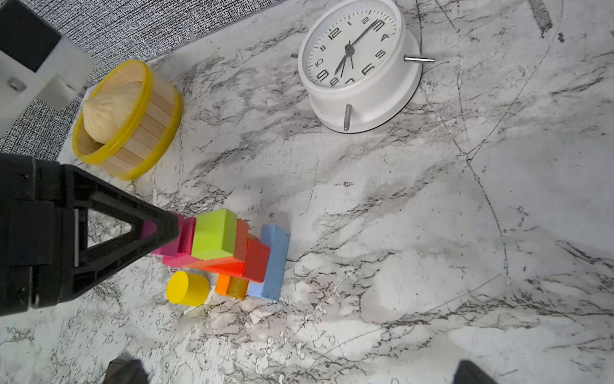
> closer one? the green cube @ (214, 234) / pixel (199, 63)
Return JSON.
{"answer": "green cube @ (214, 234)"}
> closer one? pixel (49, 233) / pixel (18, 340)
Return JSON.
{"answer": "pixel (49, 233)"}
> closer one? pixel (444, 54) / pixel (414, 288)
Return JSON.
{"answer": "pixel (414, 288)"}
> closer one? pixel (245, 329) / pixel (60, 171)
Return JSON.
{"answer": "pixel (60, 171)"}
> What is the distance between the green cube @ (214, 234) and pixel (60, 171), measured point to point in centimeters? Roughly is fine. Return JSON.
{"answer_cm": 10}
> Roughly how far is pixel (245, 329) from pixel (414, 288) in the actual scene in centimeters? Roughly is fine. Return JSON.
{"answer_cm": 16}
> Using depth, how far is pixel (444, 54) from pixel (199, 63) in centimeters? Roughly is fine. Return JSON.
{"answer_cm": 38}
